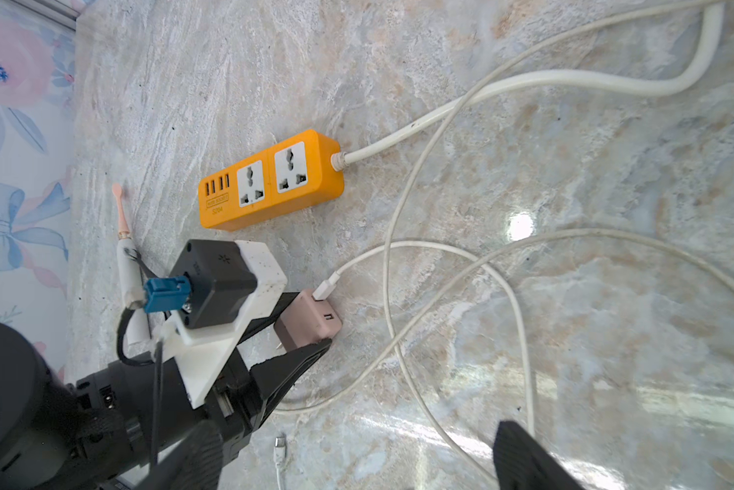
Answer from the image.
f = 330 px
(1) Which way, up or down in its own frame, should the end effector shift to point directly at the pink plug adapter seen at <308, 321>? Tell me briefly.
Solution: You'd move down.
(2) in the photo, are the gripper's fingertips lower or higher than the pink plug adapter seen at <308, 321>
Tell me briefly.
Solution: The gripper's fingertips are lower in the photo.
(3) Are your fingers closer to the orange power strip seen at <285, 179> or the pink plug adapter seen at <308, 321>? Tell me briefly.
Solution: Pretty sure it's the pink plug adapter.
